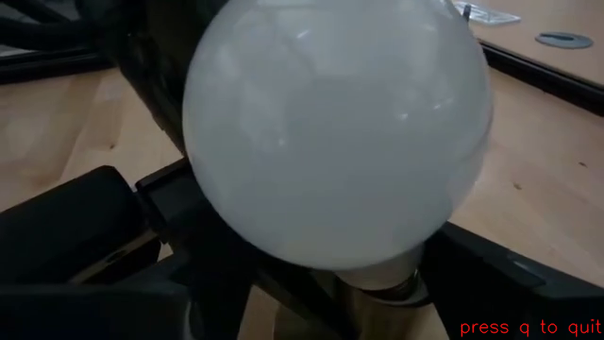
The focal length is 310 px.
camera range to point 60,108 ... 37.4 cm
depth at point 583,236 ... 19.8 cm
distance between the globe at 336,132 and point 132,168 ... 27.8 cm
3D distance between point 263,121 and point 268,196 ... 1.4 cm
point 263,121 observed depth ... 5.3 cm
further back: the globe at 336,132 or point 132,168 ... point 132,168
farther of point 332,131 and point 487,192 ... point 487,192
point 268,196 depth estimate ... 5.6 cm
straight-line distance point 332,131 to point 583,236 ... 23.6 cm
